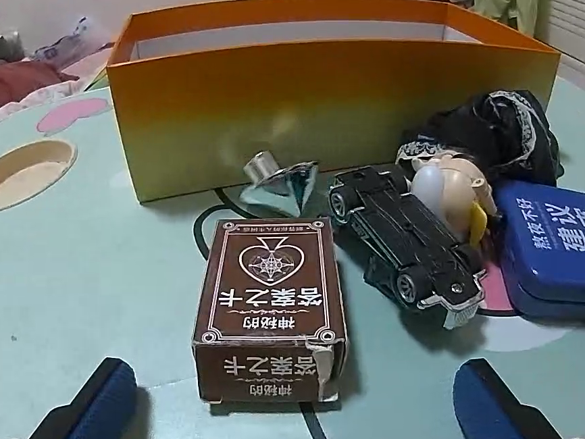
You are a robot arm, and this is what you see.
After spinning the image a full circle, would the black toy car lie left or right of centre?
Right

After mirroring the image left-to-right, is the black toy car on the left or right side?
Left

